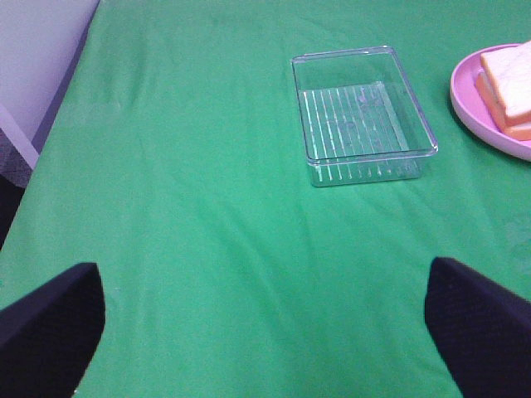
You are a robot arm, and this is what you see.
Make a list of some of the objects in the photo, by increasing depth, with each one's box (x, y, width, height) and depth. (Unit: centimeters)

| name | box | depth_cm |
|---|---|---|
| sandwich | [475, 41, 56, 99] | 49.6 |
| pink plate | [451, 44, 80, 117] | 51.2 |
| clear plastic container | [291, 46, 146, 141] | 51.6 |

